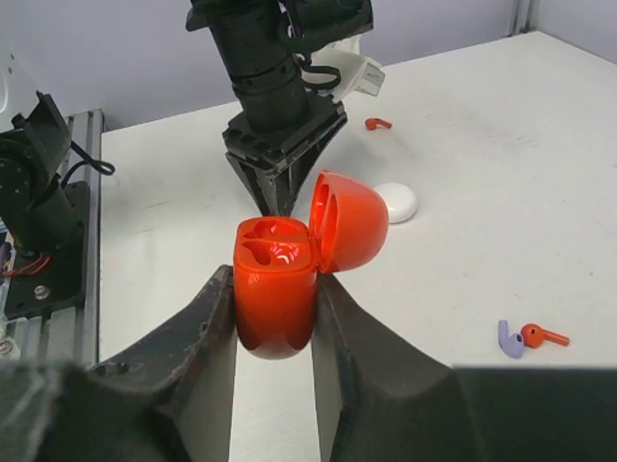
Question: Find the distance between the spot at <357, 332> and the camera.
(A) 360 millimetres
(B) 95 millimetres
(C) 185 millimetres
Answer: B

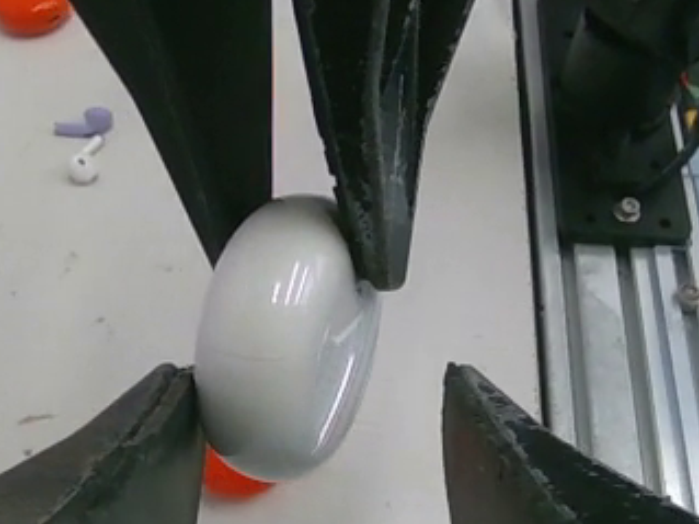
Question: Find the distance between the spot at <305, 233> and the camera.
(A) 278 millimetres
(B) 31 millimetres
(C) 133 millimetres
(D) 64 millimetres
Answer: C

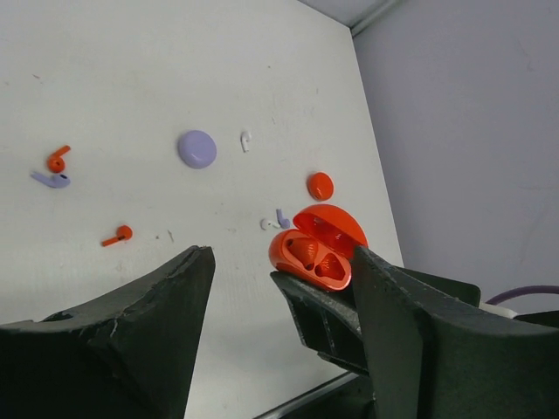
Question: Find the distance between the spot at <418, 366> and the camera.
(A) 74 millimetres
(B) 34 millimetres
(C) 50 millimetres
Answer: A

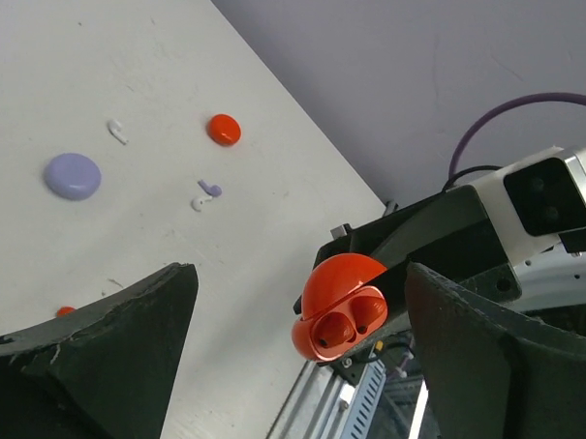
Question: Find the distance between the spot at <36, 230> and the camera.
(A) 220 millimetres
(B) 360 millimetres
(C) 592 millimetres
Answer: B

